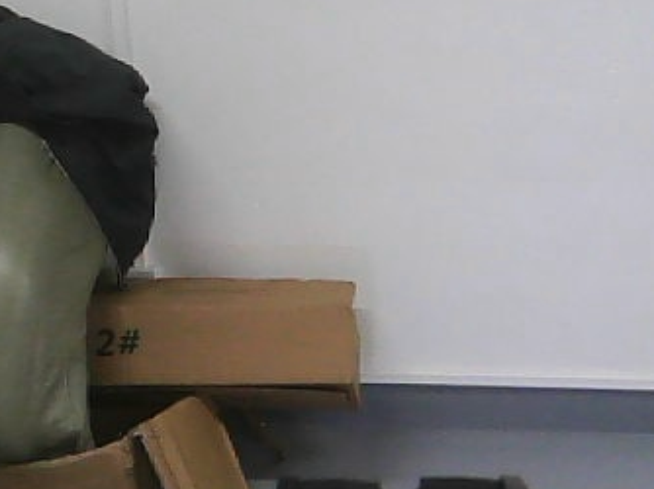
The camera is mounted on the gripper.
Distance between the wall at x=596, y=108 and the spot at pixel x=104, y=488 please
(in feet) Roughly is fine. 4 feet
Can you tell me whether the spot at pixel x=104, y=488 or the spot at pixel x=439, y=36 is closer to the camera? the spot at pixel x=104, y=488
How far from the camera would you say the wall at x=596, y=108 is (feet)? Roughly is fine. 6 feet
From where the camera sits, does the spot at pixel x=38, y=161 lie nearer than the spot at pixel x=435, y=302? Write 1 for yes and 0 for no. 1
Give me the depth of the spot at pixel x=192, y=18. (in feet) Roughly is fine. 6 feet
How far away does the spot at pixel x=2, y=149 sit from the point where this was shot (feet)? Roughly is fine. 5 feet
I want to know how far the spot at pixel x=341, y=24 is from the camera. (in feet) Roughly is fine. 6 feet
